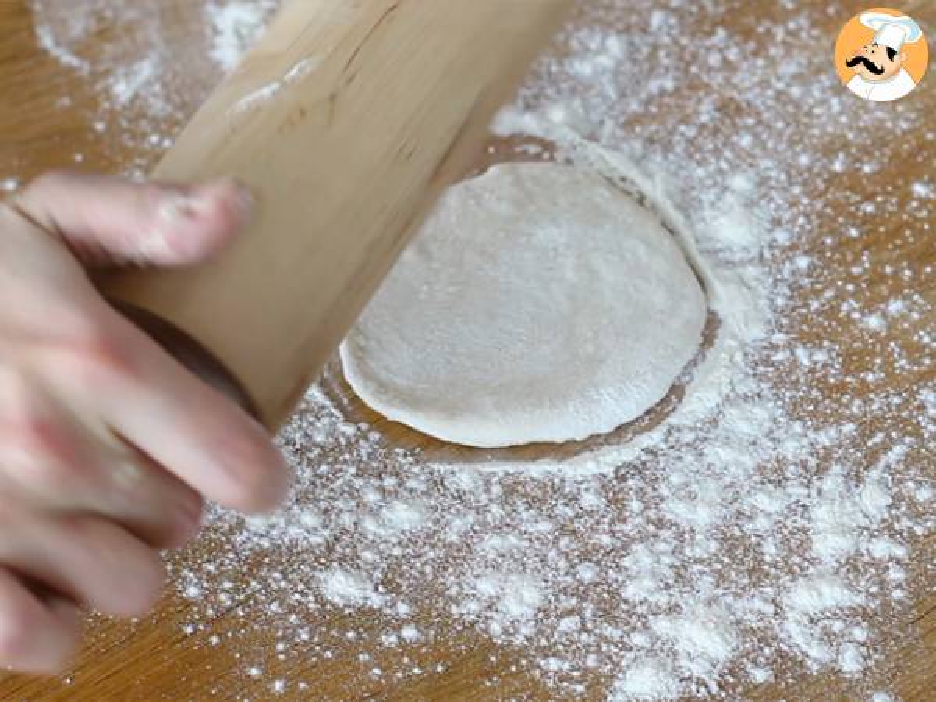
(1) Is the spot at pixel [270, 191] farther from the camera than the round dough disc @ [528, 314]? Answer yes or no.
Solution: no
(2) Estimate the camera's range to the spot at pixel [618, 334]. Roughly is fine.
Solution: I'd estimate 54 cm.
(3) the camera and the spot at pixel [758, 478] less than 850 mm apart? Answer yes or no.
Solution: yes
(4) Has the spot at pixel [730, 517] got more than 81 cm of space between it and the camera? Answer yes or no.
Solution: no
